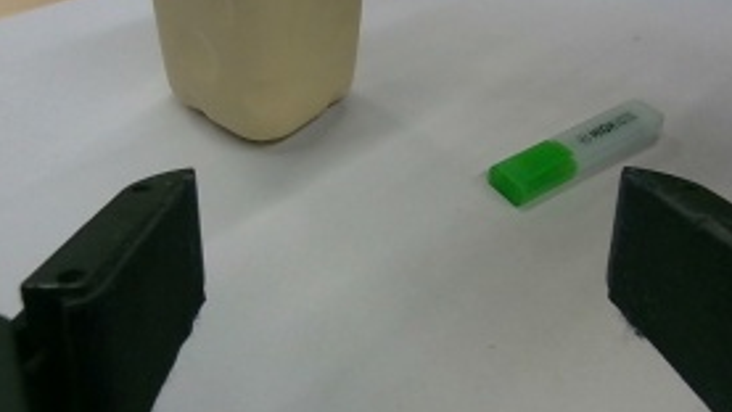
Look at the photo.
width of the green highlighter: 2.6 centimeters
Euclidean the green highlighter @ x=574, y=149–the white sheet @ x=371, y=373: 16.3 centimeters
